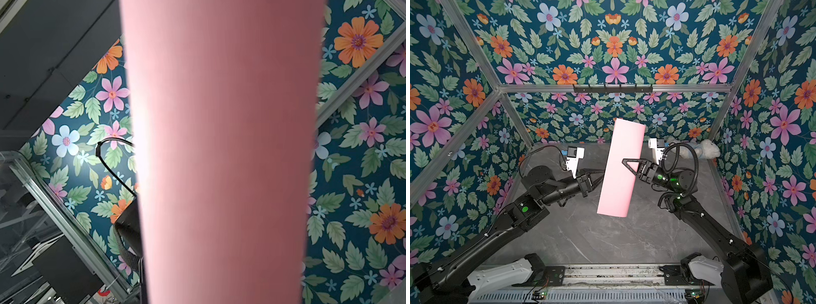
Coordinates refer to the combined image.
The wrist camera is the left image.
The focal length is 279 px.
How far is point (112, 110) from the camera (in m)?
0.819
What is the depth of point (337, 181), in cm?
74.1
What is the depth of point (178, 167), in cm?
5.8
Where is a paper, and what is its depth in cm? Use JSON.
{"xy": [223, 156], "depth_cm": 5.6}
